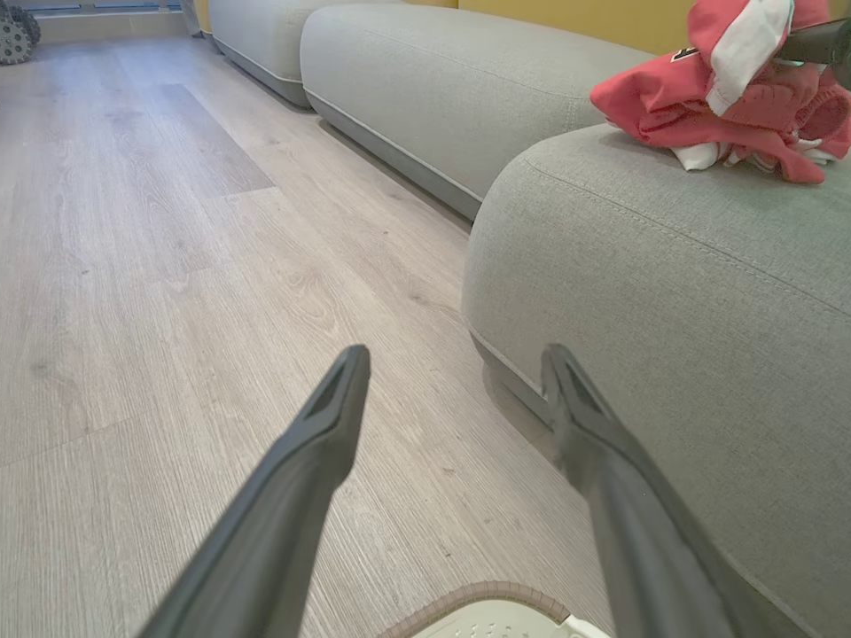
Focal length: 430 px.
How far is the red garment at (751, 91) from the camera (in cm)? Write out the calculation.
Actual size ≈ 21.2 cm
Endpoints: (592, 91), (847, 91)
Size in the image = 847 − 592 = 255 px
Depth = focal length × actual size ÷ size in the image = 430 × 21.2 ÷ 255 = 35.7 cm
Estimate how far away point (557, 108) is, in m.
0.692
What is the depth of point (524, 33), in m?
1.045
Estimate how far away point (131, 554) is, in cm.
42.5
